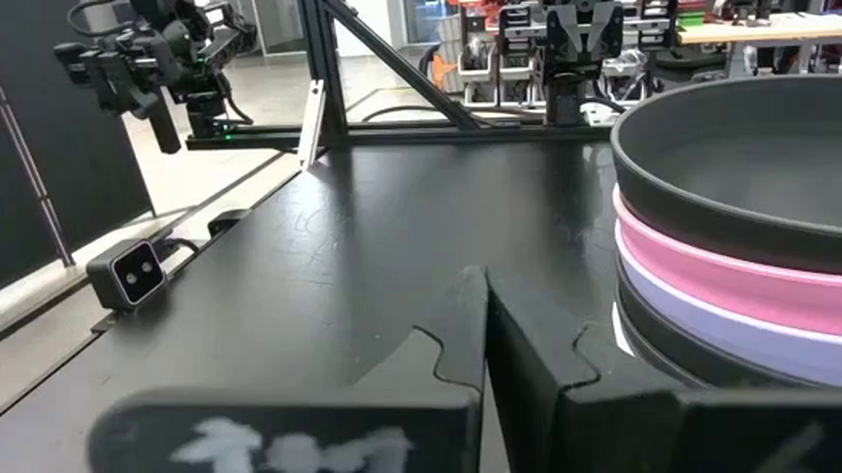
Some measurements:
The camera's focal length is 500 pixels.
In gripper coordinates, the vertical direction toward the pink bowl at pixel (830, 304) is down.
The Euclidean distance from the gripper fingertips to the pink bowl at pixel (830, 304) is 107 mm.
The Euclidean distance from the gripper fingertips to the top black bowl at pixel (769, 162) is 196 mm.
